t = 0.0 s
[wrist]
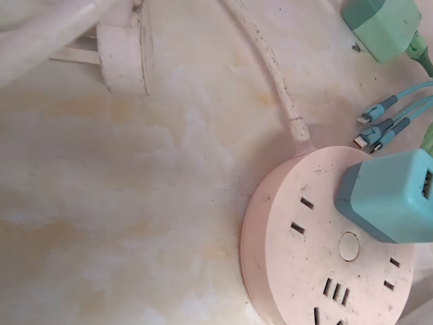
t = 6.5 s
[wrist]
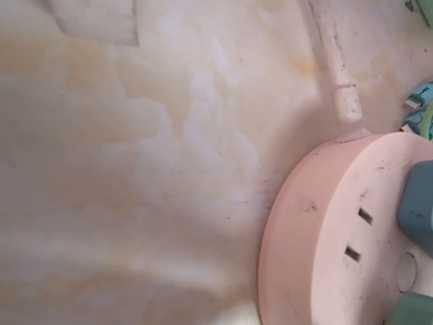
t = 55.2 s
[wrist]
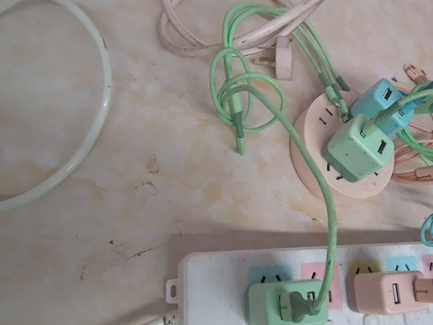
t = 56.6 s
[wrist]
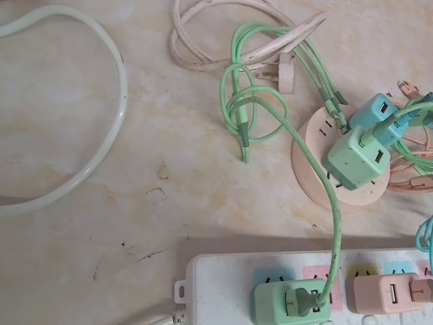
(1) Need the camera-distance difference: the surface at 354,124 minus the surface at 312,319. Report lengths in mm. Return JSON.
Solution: {"result_mm": 102}
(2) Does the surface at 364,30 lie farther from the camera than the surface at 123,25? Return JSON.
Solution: {"result": true}
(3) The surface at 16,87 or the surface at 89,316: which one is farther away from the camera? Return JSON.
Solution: {"result": "surface at 16,87"}
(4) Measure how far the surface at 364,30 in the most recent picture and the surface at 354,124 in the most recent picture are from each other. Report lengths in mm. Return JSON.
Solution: {"result_mm": 192}
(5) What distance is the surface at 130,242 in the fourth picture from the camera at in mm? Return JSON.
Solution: {"result_mm": 258}
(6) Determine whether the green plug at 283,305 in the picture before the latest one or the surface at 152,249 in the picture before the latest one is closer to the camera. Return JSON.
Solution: {"result": "green plug at 283,305 in the picture before the latest one"}
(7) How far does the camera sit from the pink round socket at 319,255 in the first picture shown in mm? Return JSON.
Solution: {"result_mm": 153}
